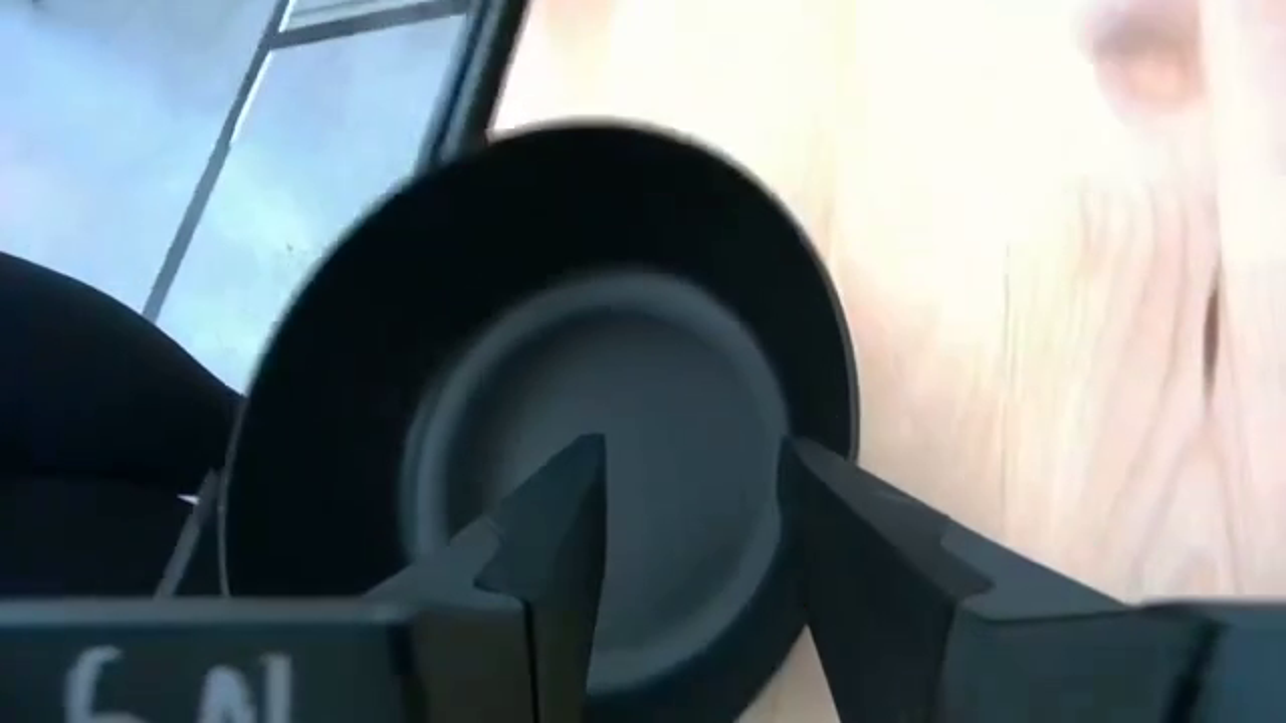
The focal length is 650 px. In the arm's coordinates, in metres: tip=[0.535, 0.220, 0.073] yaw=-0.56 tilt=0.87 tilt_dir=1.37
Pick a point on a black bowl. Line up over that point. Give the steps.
Black bowl: at (362, 402)
Going straight down, the gripper lands at: (789, 538)
Offset right in the picture ≈ -0.118 m
Offset up in the picture ≈ 0.041 m
Picture right, in the arm's axes = (cos(yaw), sin(yaw)) = (cos(-0.56), sin(-0.56)) = (0.847, -0.531)
Picture up, in the arm's axes = (-sin(yaw), cos(yaw)) = (0.531, 0.847)
Move = offset right × picture right + offset up × picture up = -0.118 × (0.847, -0.531) + 0.041 × (0.531, 0.847) = (-0.078, 0.097) m
New position = tip + move = (0.535, 0.220) + (-0.078, 0.097) = (0.457, 0.317) m
Length of the move = √((-0.078)² + 0.097²) = 0.124 m
Lined up already (within 0.02 m)? 0.124 ≥ 0.02, so no
